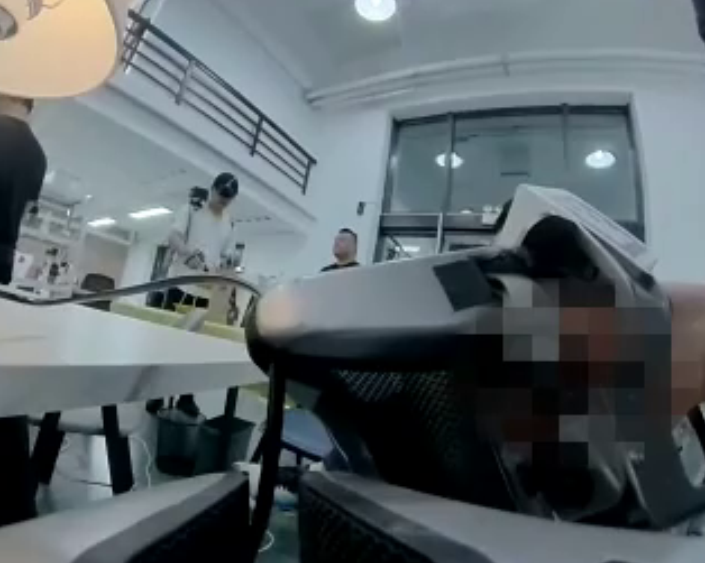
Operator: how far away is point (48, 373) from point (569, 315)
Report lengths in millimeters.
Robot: 173 mm
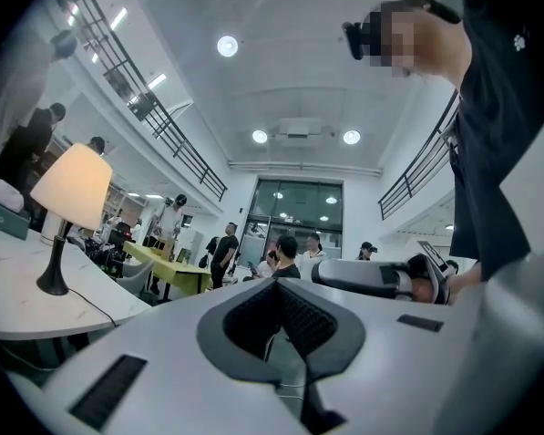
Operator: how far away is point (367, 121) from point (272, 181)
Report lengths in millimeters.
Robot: 4137 mm
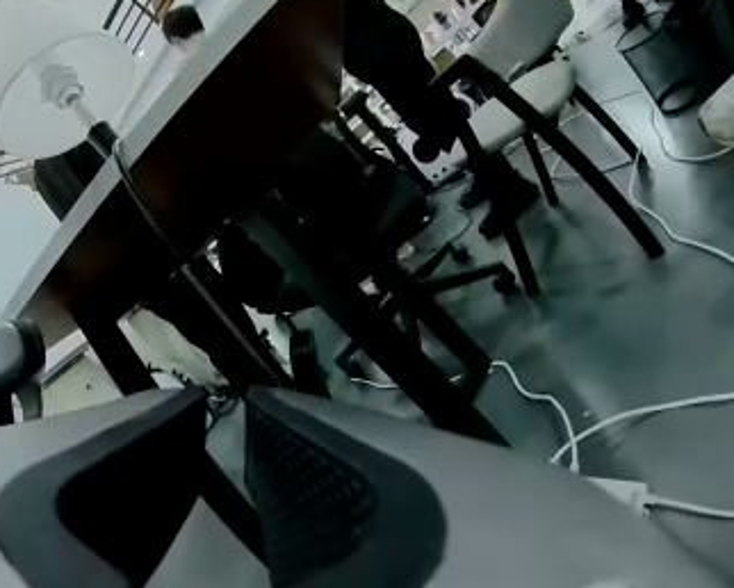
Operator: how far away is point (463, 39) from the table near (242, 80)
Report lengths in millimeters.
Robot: 3186 mm
